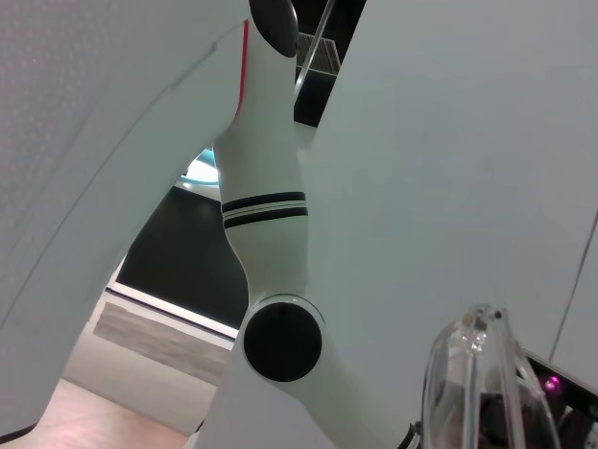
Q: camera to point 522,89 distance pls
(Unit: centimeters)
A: 76.7
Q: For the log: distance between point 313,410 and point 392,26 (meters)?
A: 0.575
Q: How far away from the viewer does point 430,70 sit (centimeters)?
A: 79.2
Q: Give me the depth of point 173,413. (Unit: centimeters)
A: 278.2
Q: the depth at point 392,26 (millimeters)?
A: 811
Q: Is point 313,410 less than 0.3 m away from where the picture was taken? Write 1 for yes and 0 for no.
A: 0
